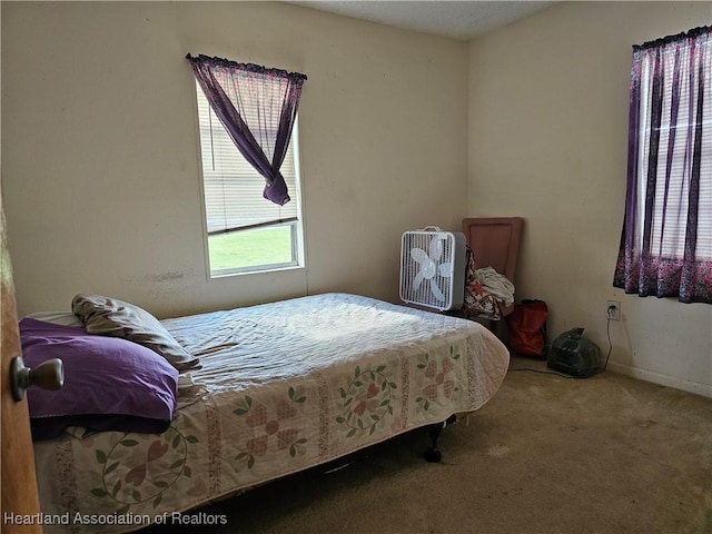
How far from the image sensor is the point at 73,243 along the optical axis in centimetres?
253

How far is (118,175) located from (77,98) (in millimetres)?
435

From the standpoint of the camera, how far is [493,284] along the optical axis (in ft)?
11.5

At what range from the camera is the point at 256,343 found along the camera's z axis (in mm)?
2150

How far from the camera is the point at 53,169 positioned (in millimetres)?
2457

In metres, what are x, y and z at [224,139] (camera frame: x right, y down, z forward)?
(-0.85, -0.82, 2.97)

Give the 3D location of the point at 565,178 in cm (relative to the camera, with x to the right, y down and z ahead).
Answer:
(155, -65, 343)

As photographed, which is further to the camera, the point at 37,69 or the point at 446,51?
the point at 446,51

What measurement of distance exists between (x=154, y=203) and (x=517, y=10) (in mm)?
2898

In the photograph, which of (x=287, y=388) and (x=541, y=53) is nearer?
(x=287, y=388)

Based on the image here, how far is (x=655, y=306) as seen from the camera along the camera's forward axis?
2.98 m

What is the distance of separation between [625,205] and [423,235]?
1.32m

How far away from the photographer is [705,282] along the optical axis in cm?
266

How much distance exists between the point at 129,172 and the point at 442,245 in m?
1.95

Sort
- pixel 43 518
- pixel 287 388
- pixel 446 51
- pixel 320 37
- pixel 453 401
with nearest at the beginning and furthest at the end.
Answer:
pixel 43 518, pixel 287 388, pixel 453 401, pixel 320 37, pixel 446 51

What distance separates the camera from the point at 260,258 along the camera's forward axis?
3.24m

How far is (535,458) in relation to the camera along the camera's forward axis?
2162 mm

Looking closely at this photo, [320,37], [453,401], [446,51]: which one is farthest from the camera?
[446,51]

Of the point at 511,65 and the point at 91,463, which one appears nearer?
the point at 91,463

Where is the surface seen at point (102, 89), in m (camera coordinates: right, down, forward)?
(-1.39, -0.98, 2.55)

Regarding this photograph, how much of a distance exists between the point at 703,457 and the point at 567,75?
8.43ft

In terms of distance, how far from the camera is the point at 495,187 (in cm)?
395

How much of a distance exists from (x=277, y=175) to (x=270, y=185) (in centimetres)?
8
